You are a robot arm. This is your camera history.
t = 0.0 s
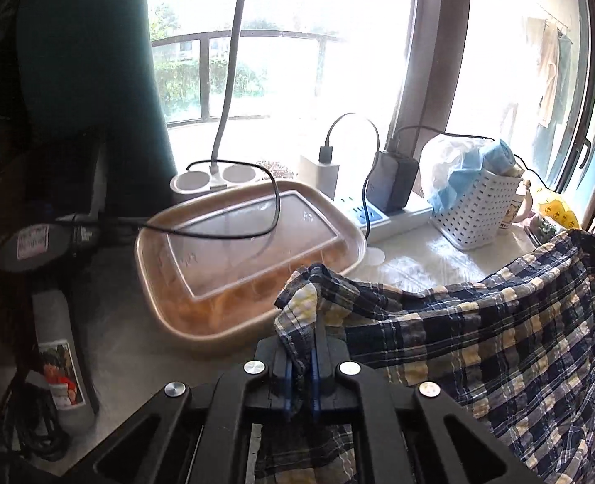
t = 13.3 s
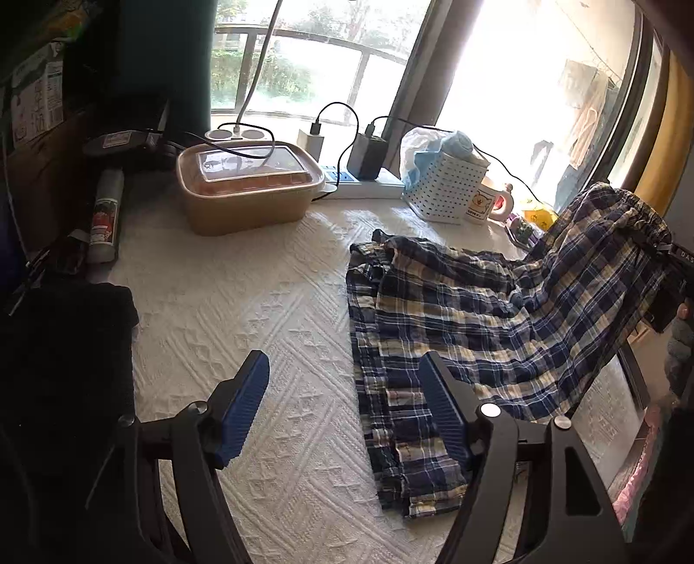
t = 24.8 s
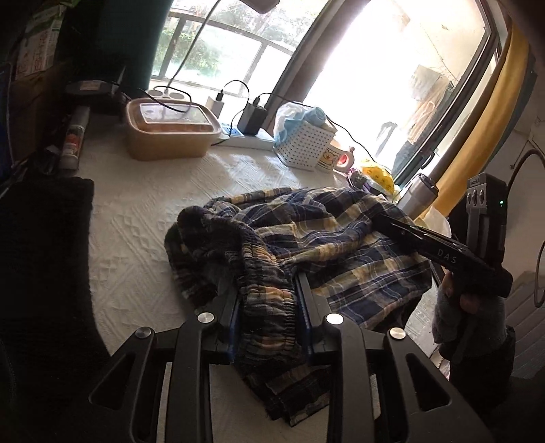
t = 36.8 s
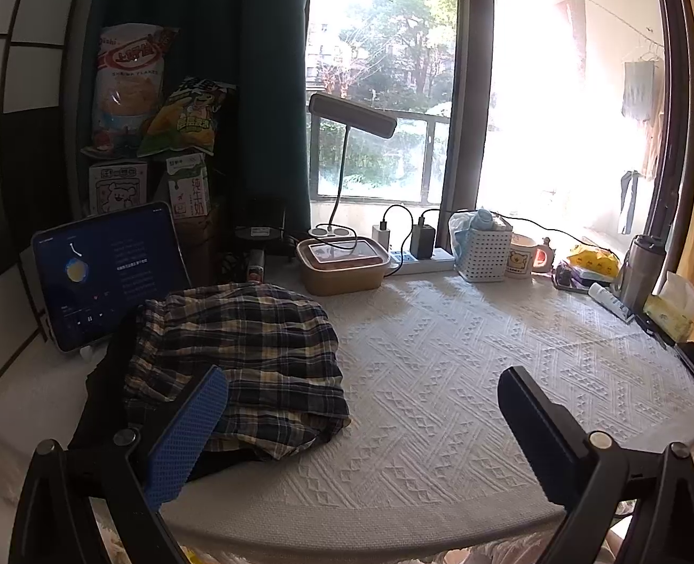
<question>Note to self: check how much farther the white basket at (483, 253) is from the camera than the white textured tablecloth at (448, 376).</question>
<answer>22.3 centimeters</answer>
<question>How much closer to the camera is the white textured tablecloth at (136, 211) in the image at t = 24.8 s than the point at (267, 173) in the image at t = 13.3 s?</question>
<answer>4.4 centimeters</answer>
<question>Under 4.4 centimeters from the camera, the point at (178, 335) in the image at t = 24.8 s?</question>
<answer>No</answer>
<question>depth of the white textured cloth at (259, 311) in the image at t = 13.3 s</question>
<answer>20.9 centimeters</answer>
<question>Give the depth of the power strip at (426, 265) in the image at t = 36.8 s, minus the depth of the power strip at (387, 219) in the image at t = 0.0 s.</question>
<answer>40.1 centimeters</answer>
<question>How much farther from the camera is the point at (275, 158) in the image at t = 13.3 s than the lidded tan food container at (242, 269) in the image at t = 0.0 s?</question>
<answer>12.0 centimeters</answer>
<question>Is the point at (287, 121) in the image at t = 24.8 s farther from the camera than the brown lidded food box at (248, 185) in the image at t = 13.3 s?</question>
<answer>Yes</answer>
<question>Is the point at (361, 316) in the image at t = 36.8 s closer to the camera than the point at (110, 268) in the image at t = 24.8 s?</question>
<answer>No</answer>
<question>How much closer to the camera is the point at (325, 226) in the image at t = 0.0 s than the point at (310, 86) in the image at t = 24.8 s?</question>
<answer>26.0 centimeters</answer>
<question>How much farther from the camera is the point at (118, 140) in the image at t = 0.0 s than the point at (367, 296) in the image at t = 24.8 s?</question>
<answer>2.8 centimeters</answer>
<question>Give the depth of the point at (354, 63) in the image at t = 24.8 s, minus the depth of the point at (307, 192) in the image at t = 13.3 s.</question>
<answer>109.4 centimeters</answer>
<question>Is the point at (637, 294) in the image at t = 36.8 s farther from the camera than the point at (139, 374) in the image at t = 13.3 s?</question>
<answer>Yes</answer>
